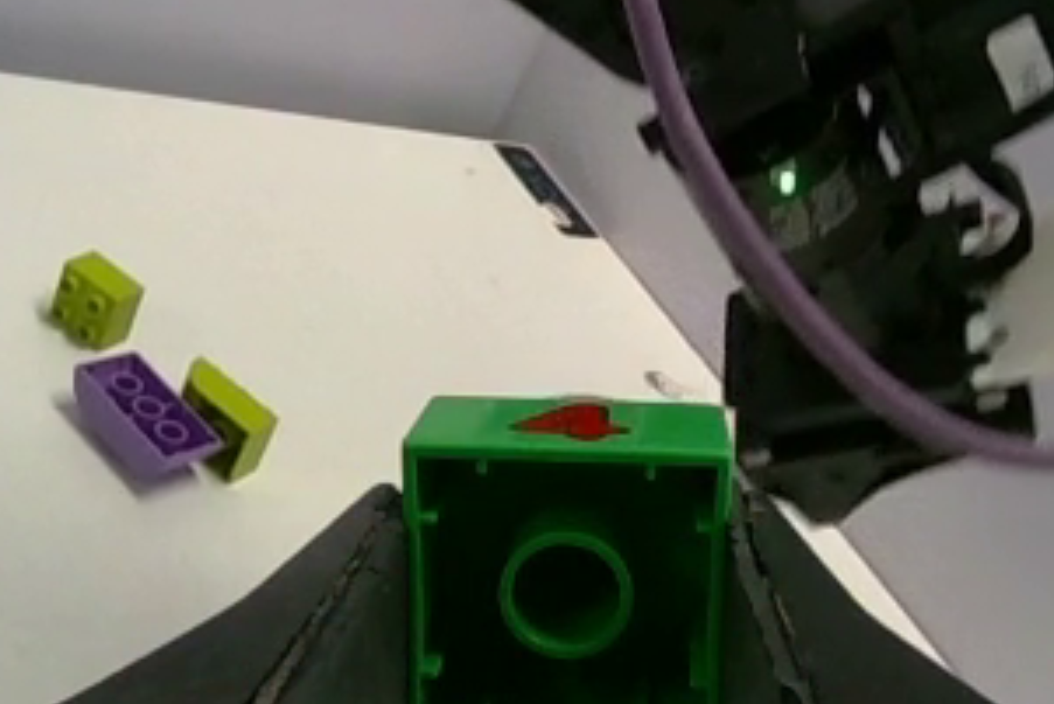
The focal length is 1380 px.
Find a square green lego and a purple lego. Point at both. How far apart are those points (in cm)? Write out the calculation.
Square green lego: at (92, 306), depth ≈ 62.0 cm
Purple lego: at (148, 429), depth ≈ 58.2 cm
Offset across the image ≈ 6.6 cm
Depth offset = 62.0 - 58.2 = 3.8 cm
Distance = √(offset across the image² + depth offset²) = √(6.6² + 3.8²) = 7.6 cm
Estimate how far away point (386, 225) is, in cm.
84.2
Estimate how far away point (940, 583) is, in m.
0.77
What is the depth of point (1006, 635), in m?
0.73
